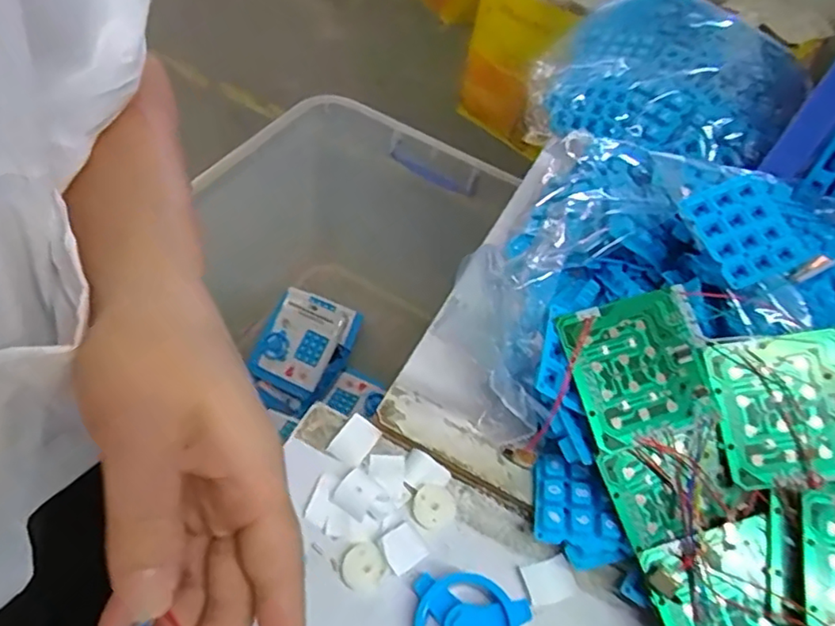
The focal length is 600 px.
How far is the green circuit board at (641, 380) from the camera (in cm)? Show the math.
Endpoints: (619, 299), (662, 427)
Real size: about 6.9 cm
Size in pixels = sqrt((662 - 619)^2 + (427 - 299)^2) = 135 px
Distance = focal length * real size / size in pixels = 600 * 6.9 / 135 = 30.7 cm
